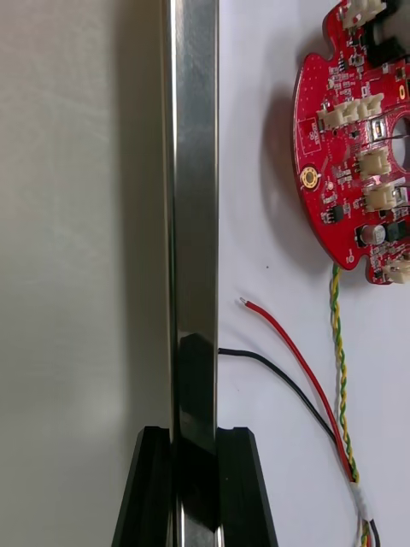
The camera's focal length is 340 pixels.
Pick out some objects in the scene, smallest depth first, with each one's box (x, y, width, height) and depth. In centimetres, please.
red circuit board: [293, 0, 117, 285]; 13.1 cm
green yellow twisted wire: [331, 264, 39, 283]; 14.8 cm

